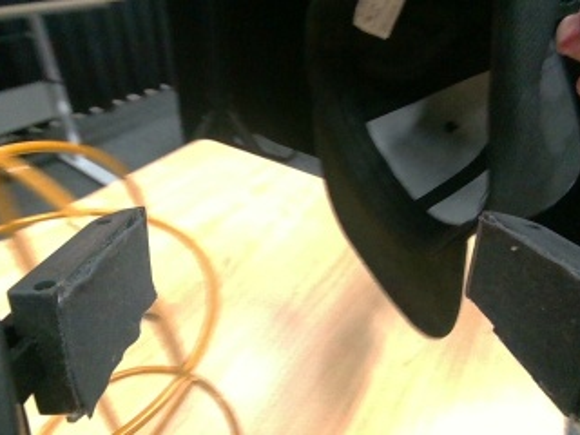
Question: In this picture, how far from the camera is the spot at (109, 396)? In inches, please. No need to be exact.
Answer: 13 inches

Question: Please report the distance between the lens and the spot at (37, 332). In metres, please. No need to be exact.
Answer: 0.06 metres

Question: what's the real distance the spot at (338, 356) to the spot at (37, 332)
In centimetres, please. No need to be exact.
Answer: 34 centimetres

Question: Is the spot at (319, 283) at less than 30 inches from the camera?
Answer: yes

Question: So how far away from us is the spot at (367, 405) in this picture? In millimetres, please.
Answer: 332 millimetres

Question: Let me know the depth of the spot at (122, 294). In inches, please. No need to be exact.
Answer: 3 inches

